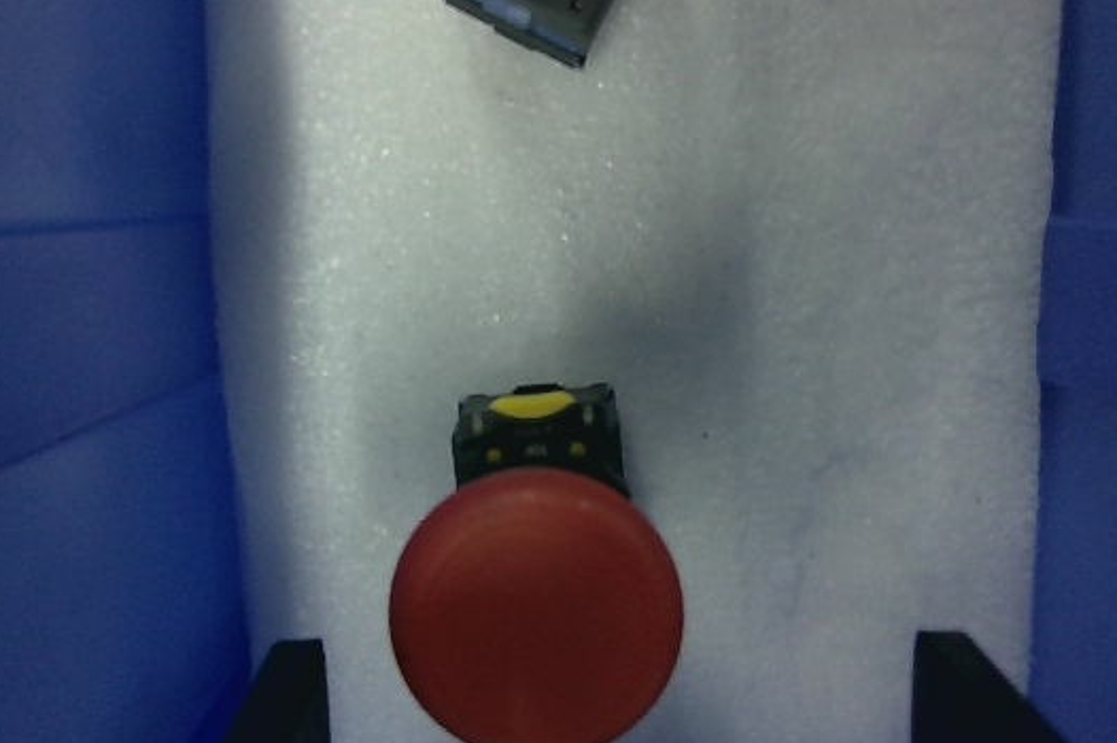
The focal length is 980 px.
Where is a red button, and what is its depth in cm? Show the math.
Location: (538, 593)
Edges: (391, 613), (682, 613)
Apparent span = 682 - 391 = 291 px
True span: about 3.8 cm
Depth = focal length * true span / apparent span = 980 * 3.8 / 291 = 12.8 cm
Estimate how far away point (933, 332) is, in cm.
20.0
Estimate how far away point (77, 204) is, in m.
0.153
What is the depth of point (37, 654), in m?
0.141
